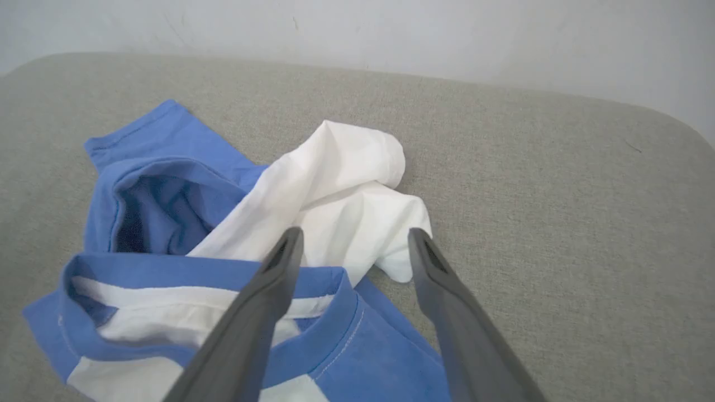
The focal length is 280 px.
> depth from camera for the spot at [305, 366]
6 in
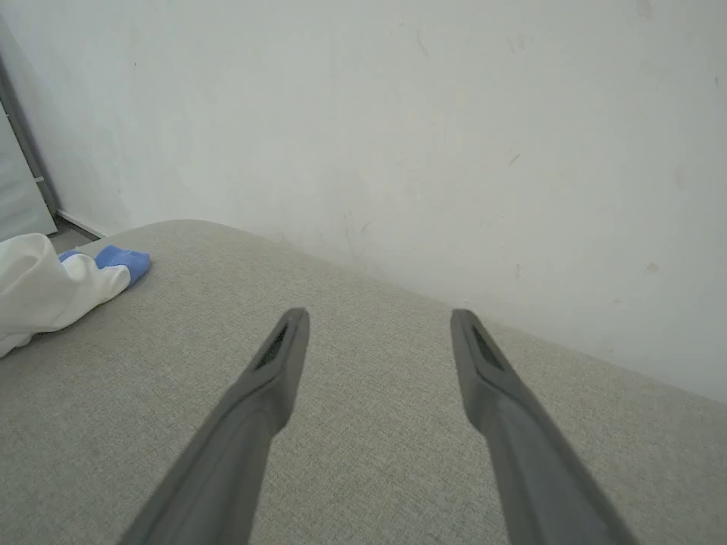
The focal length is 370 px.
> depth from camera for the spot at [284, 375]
3 in
